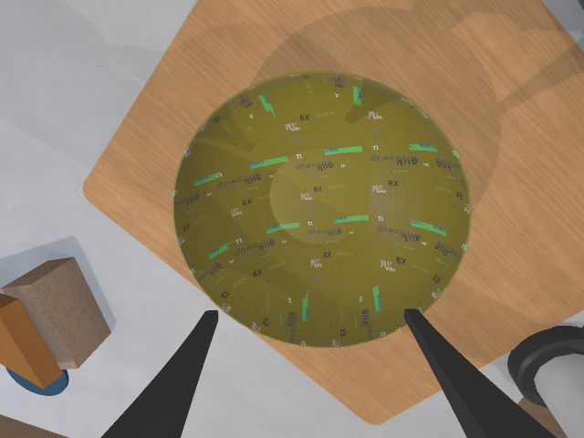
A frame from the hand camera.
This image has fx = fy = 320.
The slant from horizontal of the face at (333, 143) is 32°.
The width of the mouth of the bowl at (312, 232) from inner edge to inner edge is 8 inches.
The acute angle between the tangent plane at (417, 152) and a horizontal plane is 53°.
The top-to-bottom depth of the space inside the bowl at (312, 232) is 3 inches.
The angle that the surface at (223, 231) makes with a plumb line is 42°.
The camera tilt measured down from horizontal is 67°.
